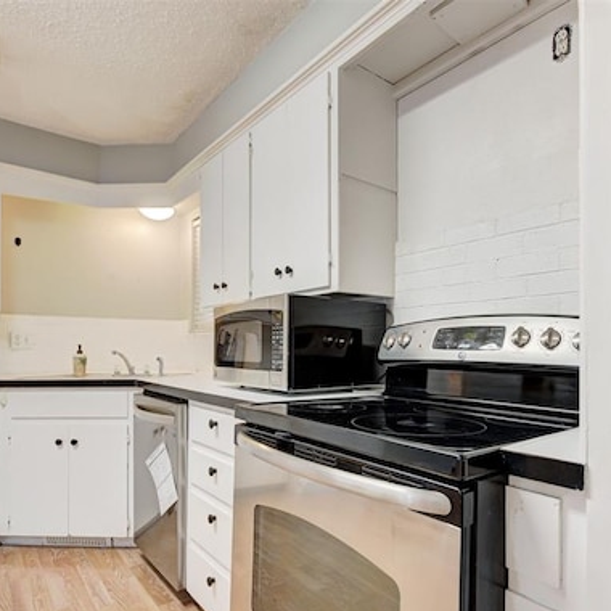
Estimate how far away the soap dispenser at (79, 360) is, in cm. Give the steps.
Opposite edges: (79, 343), (79, 376)
Actual span ≈ 20.7 cm
Span in pixels = 376 − 343 = 33 px
Focal length ≈ 480 px
Depth = focal length × actual span / span in pixels = 480 × 20.7 / 33 = 301.1 cm
